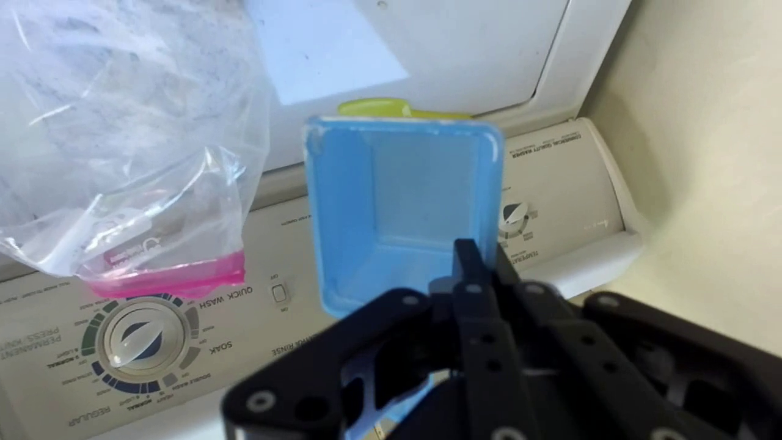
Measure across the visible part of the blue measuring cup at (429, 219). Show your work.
Actual span ≈ 7.1 cm
Opposite edges: (312, 217), (498, 221)
Apparent span = √((498 - 312)² + (221 - 217)²) = 186 px
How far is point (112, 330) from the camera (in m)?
0.388
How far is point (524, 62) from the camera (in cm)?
47.1
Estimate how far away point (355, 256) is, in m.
0.201
